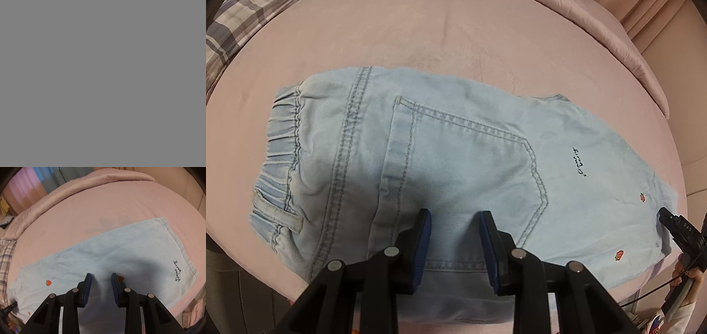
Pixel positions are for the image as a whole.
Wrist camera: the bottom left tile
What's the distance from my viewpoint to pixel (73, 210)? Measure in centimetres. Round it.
About 27 cm
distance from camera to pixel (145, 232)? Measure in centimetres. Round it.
About 14 cm
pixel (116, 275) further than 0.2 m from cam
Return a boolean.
False
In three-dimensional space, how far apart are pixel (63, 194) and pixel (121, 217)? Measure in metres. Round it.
About 0.52 m
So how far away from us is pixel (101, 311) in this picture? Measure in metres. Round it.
About 0.10 m
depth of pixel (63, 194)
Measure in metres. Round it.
About 0.40 m
